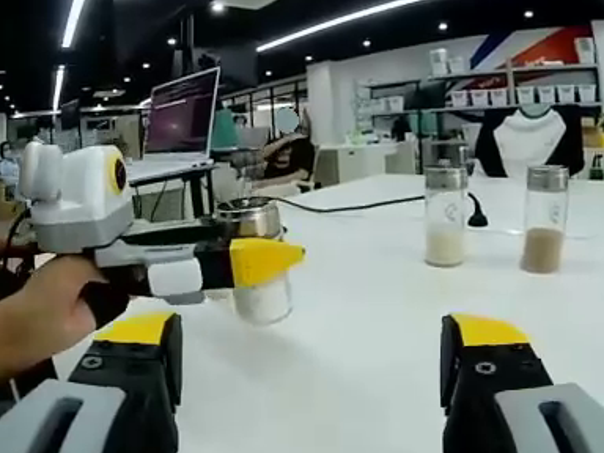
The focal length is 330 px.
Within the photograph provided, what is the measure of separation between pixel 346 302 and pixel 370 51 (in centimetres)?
597.8

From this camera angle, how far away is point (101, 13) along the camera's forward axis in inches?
115.58

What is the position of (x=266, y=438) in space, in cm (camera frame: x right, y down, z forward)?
(-2.2, 13.1, 17.2)

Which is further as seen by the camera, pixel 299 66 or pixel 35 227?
pixel 299 66

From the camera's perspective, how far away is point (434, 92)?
11.401 ft

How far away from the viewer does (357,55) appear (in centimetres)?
540.8

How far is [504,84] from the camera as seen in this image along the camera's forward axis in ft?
13.267

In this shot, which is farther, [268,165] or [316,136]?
[316,136]

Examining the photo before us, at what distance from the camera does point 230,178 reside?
2246mm

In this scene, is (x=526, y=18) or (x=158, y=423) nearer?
(x=158, y=423)

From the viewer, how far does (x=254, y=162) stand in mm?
2389

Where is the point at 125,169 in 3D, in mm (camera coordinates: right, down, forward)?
(-132, -38, 219)

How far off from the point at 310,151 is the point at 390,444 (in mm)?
2454

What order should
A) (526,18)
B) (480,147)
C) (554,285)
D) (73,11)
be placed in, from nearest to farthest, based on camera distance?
(554,285) → (480,147) → (73,11) → (526,18)

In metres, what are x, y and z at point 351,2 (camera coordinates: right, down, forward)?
(0.682, -3.053, 3.772)

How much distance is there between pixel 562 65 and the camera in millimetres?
3206

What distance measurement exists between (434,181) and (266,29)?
5137mm

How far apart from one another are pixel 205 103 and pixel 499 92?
16.012 feet

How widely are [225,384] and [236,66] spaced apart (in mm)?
2069

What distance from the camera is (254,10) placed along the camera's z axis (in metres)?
3.734

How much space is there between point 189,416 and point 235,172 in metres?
2.206

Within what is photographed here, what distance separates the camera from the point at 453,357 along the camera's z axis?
0.085m

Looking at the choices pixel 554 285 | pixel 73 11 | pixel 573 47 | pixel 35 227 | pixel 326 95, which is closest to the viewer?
pixel 35 227
